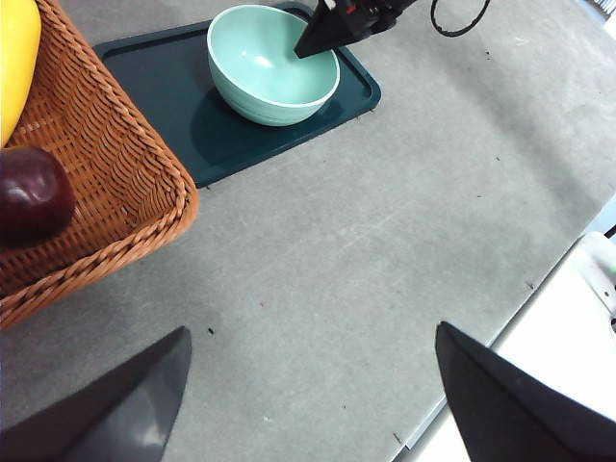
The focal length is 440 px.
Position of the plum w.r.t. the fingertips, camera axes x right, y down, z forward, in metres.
(-0.163, -0.050, 0.130)
